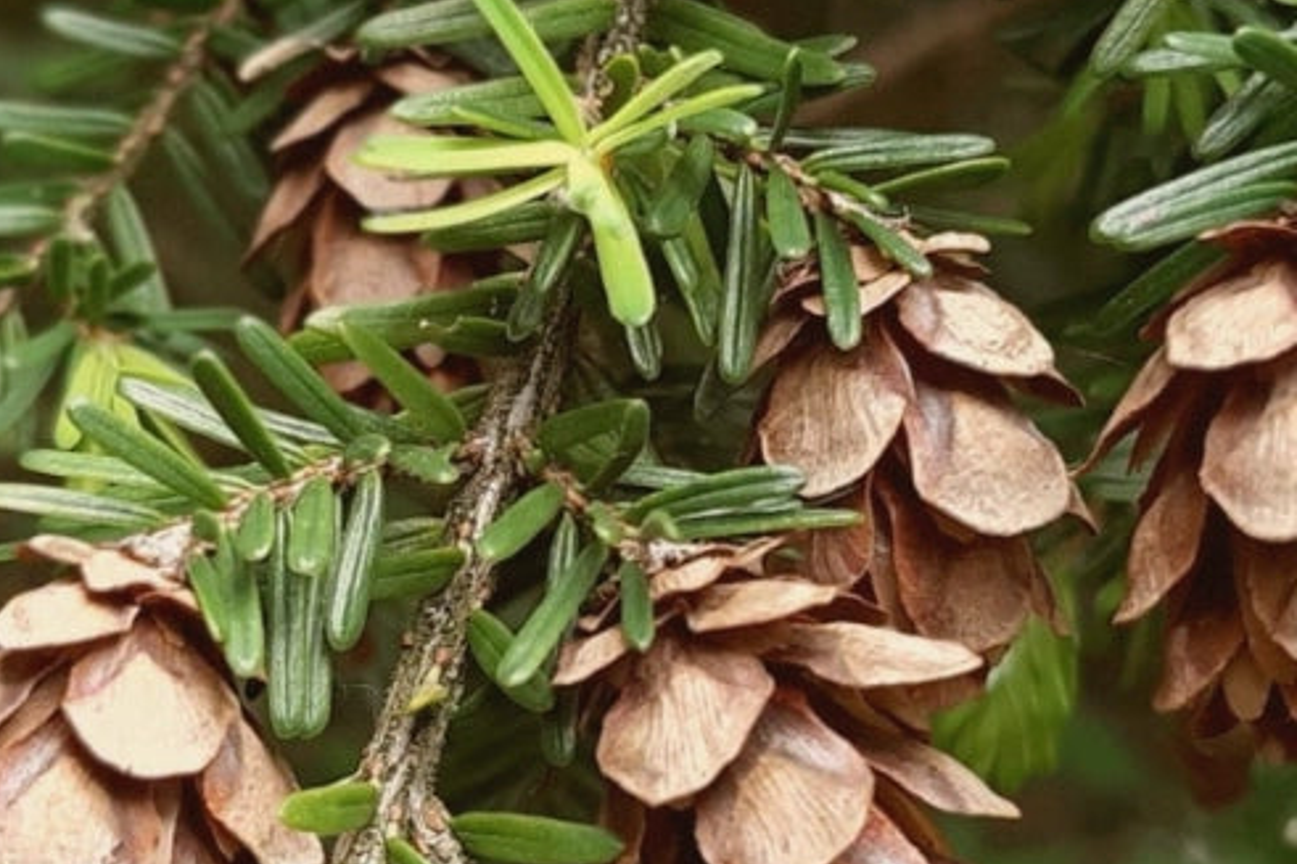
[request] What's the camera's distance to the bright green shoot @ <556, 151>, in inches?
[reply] ~4.3 in.
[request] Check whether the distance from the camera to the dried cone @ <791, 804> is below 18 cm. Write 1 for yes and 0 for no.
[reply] 1
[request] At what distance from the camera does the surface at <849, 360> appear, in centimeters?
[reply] ~11.2 cm.
